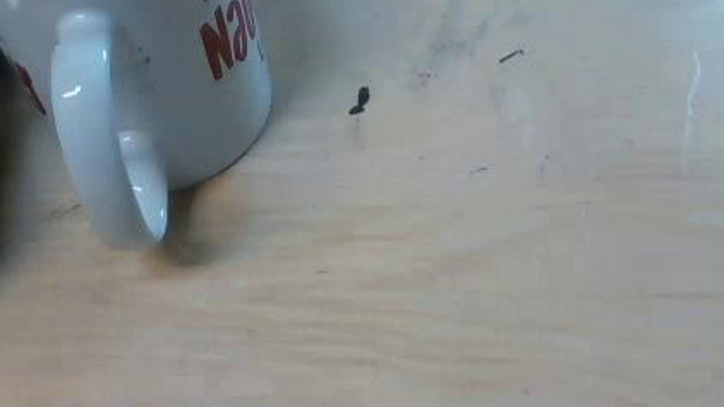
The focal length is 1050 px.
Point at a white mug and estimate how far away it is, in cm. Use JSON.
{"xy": [122, 0], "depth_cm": 28.5}
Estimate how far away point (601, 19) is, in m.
0.375
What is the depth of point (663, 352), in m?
0.300
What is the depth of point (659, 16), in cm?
37.1
